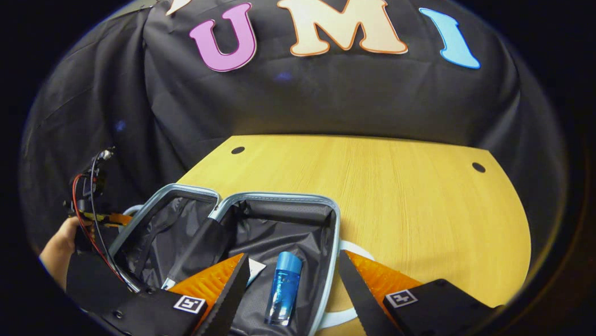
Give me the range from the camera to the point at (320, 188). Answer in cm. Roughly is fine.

46 centimetres

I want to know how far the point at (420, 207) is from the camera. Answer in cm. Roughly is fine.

36 centimetres

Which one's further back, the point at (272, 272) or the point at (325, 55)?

The point at (325, 55)

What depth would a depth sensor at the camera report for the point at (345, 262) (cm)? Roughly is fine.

13 centimetres

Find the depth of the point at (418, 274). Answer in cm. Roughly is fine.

23 centimetres

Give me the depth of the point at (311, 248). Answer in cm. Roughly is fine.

30 centimetres

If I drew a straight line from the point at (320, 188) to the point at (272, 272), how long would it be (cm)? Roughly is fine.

26 centimetres

